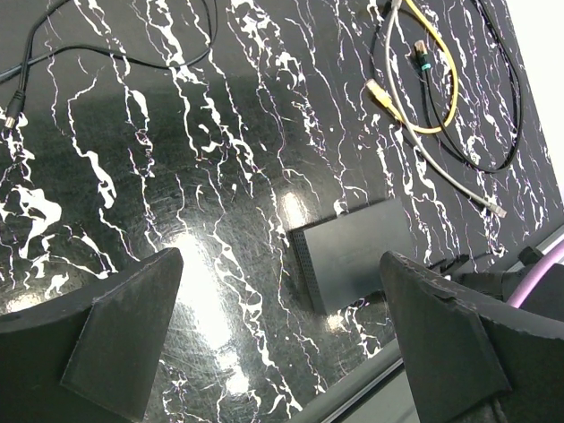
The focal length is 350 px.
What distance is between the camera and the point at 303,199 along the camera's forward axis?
41.4 cm

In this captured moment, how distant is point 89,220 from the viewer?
30.4 cm

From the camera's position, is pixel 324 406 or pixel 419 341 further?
pixel 324 406

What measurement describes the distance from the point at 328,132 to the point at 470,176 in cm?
29.3

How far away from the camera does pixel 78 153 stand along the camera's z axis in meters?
0.306

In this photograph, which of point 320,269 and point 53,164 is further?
point 320,269

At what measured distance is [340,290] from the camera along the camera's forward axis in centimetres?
40.5

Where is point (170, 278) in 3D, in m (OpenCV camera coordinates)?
(-0.043, 0.026, 0.136)

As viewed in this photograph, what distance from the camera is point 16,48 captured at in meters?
0.292

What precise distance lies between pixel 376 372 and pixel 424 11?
21.91 inches

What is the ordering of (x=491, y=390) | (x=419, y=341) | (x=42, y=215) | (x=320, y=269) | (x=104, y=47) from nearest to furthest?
(x=491, y=390), (x=419, y=341), (x=42, y=215), (x=104, y=47), (x=320, y=269)

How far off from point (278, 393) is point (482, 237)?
1.396 ft

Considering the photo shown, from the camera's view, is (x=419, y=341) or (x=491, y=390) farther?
(x=419, y=341)

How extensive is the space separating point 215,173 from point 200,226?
57 mm

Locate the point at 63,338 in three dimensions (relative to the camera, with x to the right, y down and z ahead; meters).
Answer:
(-0.045, 0.026, 0.072)

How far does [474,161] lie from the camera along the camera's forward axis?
23.17 inches

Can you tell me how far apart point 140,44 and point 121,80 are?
4.3 cm

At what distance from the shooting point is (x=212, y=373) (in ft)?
1.122

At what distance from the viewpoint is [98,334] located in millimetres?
86

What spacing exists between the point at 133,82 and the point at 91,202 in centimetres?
12.1

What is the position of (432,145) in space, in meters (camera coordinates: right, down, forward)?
(0.234, -0.102, 0.537)

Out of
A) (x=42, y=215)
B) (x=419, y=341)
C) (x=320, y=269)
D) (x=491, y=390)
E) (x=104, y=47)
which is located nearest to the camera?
(x=491, y=390)

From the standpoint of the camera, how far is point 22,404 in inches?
2.56
